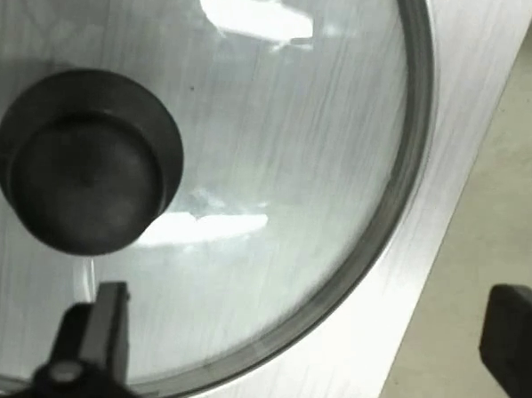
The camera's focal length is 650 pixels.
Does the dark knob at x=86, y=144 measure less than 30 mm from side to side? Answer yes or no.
no
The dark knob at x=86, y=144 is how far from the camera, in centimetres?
~18.6 cm
